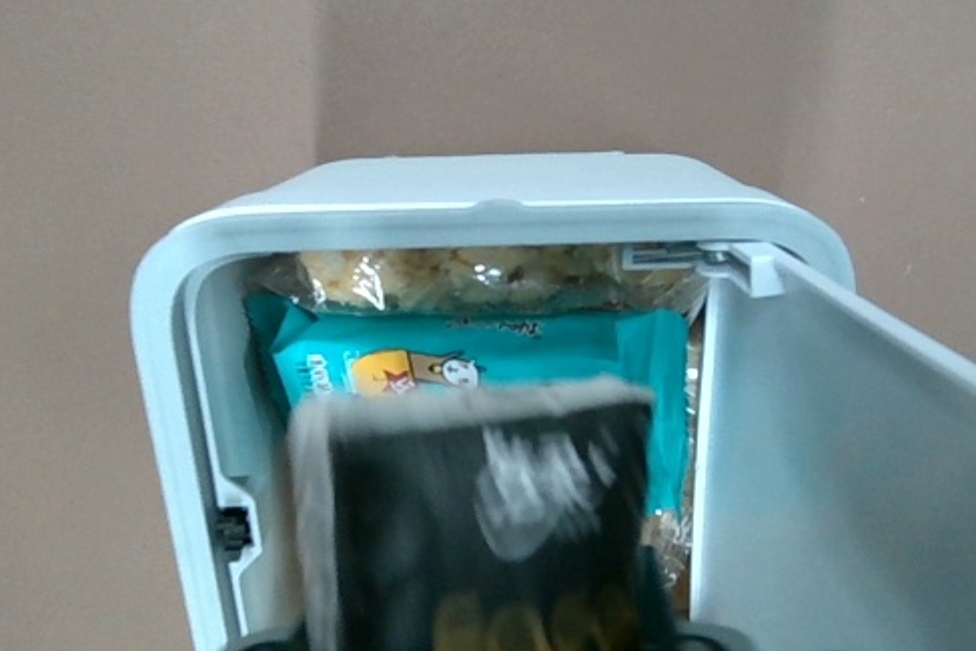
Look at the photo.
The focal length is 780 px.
Viewed upside down, would the black snack packet @ (475, 579) look lower in the photo than the teal packet @ (467, 357)?
No.
After a quarter turn clockwise of the image, which of the teal packet @ (467, 357) or the black snack packet @ (475, 579) lies closer to the left edge?
The black snack packet.
